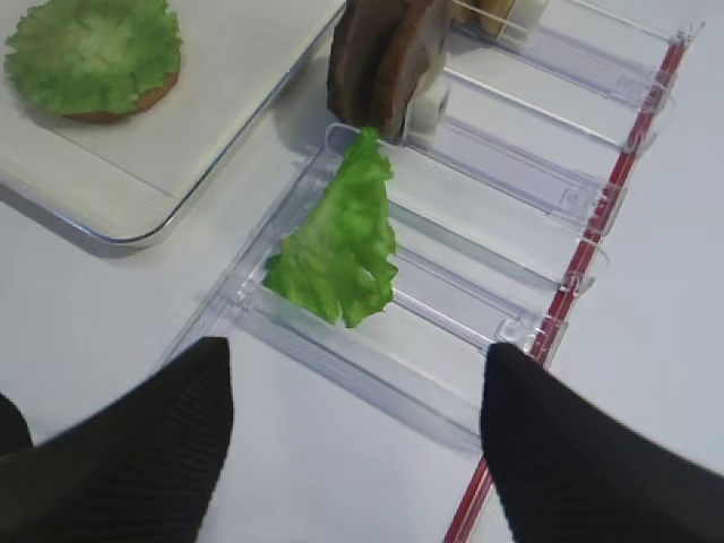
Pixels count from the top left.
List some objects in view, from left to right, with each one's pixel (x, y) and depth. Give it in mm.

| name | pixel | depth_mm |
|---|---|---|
| green lettuce leaf | [67, 57] | 371 |
| white tray | [126, 181] | 355 |
| brown bread slice | [152, 97] | 372 |
| green lettuce leaf | [335, 266] | 281 |
| brown bread slice | [415, 45] | 295 |
| red strip | [465, 520] | 280 |

